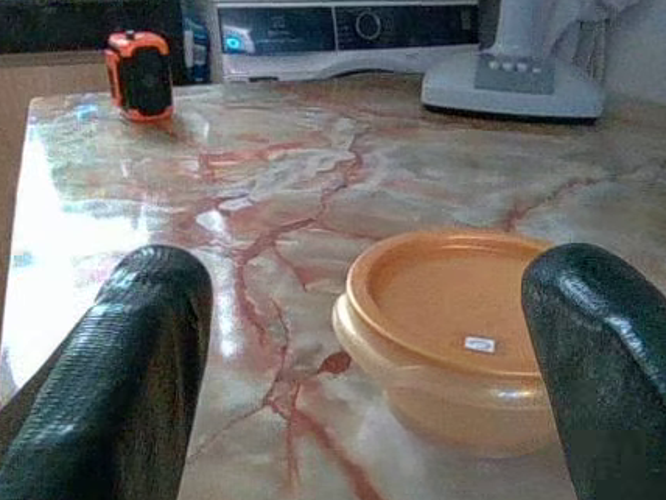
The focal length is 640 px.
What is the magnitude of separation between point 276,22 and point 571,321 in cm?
109.4

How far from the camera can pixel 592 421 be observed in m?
0.08

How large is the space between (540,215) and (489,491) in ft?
0.98

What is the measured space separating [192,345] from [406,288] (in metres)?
0.21

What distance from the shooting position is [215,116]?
2.473ft

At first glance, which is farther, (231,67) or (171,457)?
(231,67)

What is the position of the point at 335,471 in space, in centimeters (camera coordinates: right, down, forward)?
(0.1, 9.0, 25.6)

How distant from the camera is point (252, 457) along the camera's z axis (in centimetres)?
26.2

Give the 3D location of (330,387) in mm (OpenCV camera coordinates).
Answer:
(-1, 66, 305)

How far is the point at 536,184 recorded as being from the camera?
56.9 cm

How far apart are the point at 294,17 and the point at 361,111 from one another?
1.317 feet

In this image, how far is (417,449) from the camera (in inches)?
10.51

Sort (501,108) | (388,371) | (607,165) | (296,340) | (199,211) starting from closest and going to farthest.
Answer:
(388,371) → (296,340) → (199,211) → (607,165) → (501,108)

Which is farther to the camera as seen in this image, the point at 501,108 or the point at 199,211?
the point at 501,108

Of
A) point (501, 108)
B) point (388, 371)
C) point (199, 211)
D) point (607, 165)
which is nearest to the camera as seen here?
point (388, 371)

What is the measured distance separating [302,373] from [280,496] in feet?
0.26

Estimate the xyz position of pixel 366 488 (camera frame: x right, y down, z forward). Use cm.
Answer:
(1.3, 9.4, 24.8)

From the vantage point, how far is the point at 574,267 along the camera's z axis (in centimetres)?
9.7

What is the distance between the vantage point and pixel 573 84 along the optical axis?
78.0 cm

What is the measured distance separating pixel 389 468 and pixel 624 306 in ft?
0.64

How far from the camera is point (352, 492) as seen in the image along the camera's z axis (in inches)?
9.68

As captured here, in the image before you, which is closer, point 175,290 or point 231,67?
point 175,290

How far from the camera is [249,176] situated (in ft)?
1.87
